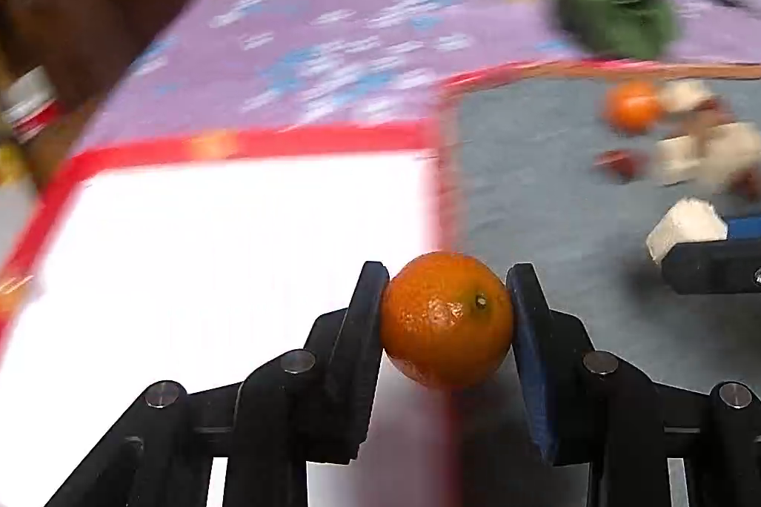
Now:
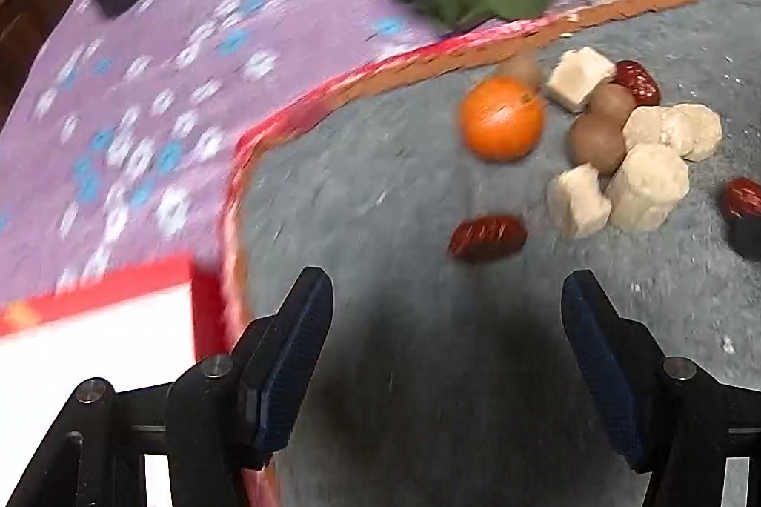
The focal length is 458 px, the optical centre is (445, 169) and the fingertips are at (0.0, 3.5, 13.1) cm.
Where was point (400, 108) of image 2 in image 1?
[561, 90]
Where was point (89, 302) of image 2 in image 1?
[299, 150]
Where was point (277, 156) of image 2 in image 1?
[475, 96]
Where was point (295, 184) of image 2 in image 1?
[487, 114]
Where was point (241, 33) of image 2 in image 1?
[432, 19]
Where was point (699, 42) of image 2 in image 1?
[756, 105]
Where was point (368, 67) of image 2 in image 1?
[544, 61]
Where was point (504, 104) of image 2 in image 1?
[635, 96]
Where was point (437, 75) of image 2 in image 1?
[587, 79]
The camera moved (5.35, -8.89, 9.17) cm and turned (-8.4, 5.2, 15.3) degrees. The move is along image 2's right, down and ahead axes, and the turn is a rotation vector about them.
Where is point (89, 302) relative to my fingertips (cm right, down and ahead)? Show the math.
In image 1: (299, 150)
Lens distortion: too large to triangulate
Estimated depth ≈ 16.7 cm
Right of the camera ≈ -17.5 cm
Down from the camera ≈ 6.5 cm
Offset = (right, down, depth) - fingertips = (-17.5, 6.5, 16.7) - (0.0, 3.5, 13.1) = (-17.5, 3.0, 3.6) cm
If I closed now, would that point be between the fingertips? no
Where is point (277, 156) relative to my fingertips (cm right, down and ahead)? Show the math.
In image 1: (475, 96)
Lens distortion: small
Corrected for the turn = (475, 96) rotated by (8.4, -5.2, -15.3) degrees = (404, 26)
Parallax in y = 26 - 156 = -130 px
Pixels from centre = 26 - 169 = -143 px
Depth = (focal length × move down - pixels from centre × move ahead) / parallax = (458 × (-8.89) - (-143) × 9.17) / (-130) = (-4071.62 - (-1311.31)) / (-130) = -2760.31 / (-130) = 21.2 cm
Right of the camera ≈ -8.2 cm
Down from the camera ≈ -0.7 cm
Offset = (right, down, depth) - fingertips = (-8.2, -0.7, 21.2) - (0.0, 3.5, 13.1) = (-8.2, -4.2, 8.1) cm
If I closed now, would that point be between the fingertips? no
